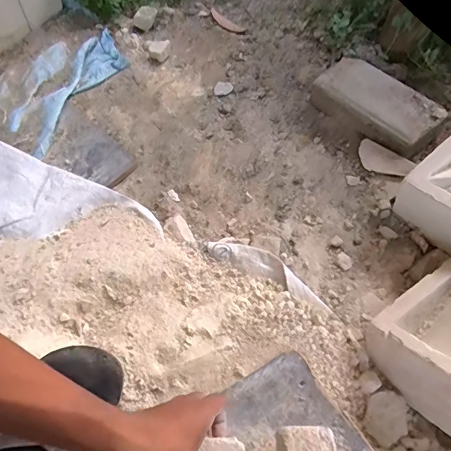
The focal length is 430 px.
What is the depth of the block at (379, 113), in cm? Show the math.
Edge pixels: (321, 73), (433, 139)
True size ≈ 23.4 cm
Apparent size = √((433 - 321)² + (139 - 73)²) = 130 px
Distance = focal length · true size / apparent size = 430 · 23.4 / 130 = 77.4 cm
